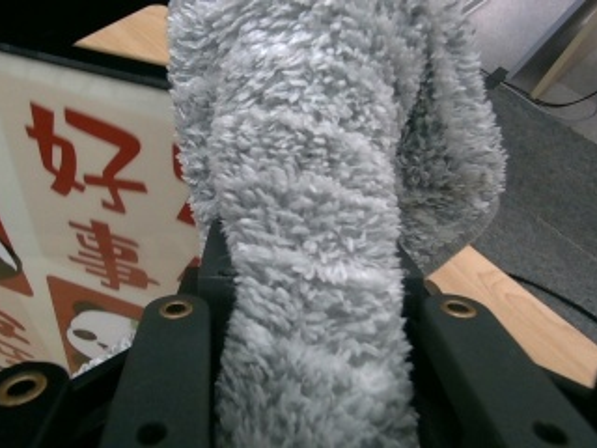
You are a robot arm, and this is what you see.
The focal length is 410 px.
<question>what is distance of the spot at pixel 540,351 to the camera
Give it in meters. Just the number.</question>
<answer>0.386</answer>
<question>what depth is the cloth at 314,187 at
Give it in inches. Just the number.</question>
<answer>2.8</answer>
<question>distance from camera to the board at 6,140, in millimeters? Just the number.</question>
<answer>148</answer>
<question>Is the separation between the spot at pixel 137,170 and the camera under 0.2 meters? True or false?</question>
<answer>true</answer>
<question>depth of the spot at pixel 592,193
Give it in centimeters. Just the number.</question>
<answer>130.8</answer>
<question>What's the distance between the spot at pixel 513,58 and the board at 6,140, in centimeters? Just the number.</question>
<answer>174.4</answer>
